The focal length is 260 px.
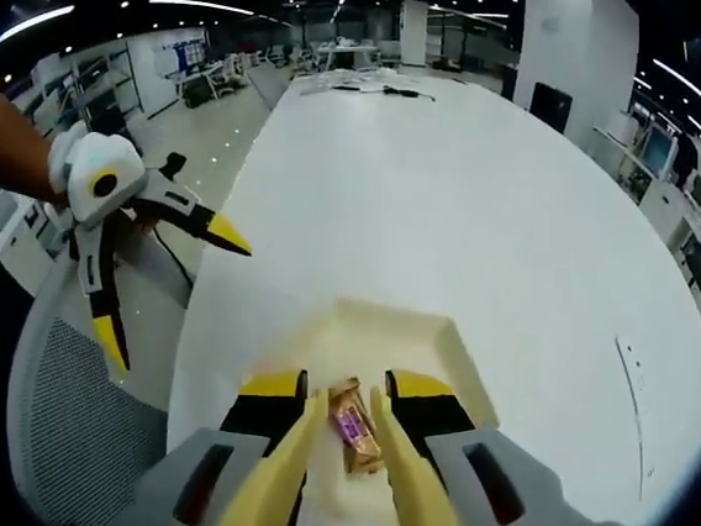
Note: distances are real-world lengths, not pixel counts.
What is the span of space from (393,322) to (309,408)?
0.173 metres

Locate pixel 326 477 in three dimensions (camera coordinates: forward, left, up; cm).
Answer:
(16.3, 1.9, -18.0)

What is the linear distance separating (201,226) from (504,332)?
1.072 feet

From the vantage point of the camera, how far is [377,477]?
0.534 ft

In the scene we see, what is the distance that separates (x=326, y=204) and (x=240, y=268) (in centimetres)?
16.4

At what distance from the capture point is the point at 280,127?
630 mm

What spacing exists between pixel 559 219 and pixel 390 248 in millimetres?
358

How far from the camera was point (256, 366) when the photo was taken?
235mm

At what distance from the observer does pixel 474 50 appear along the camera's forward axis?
145.37 inches

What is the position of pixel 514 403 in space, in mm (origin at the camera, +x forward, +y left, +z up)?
(196, -164, -142)

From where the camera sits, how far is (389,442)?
65mm

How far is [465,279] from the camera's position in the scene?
299 millimetres

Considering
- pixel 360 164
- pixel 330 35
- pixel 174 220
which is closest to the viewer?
pixel 174 220

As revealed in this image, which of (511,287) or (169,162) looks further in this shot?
(511,287)

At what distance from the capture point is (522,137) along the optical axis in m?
0.640

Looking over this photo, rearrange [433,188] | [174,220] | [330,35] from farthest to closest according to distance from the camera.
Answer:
1. [330,35]
2. [433,188]
3. [174,220]

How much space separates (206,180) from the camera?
2.090 metres

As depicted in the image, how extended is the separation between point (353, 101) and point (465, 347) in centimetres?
85.9

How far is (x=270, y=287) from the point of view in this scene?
29.8 centimetres

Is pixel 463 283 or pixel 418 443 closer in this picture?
pixel 418 443

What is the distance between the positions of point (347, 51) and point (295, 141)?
4.957 meters

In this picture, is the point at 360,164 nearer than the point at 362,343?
No

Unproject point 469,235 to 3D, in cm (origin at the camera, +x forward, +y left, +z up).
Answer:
(34.8, -17.2, 3.9)
